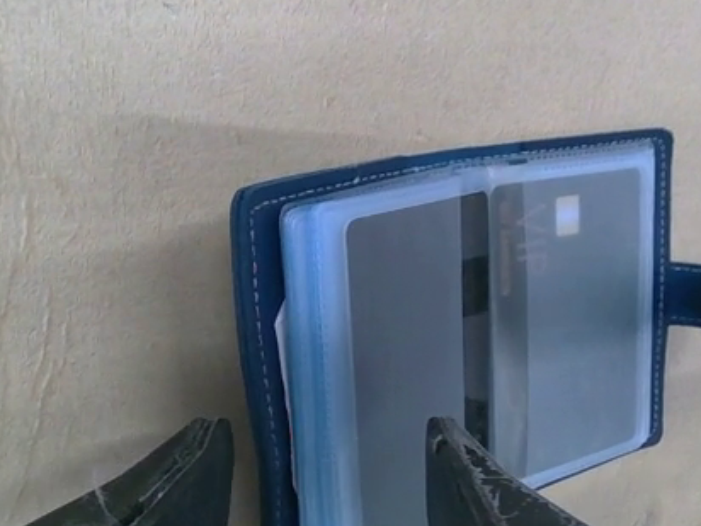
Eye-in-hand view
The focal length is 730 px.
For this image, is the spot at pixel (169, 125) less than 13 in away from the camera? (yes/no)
yes
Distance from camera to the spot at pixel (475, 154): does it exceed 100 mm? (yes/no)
yes
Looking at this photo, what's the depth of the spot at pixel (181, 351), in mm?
About 167 mm.
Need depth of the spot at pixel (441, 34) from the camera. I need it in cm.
18.7 cm, roughly.
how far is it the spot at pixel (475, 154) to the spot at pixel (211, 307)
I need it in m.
0.079 m
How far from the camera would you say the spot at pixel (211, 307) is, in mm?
I'd say 169 mm.
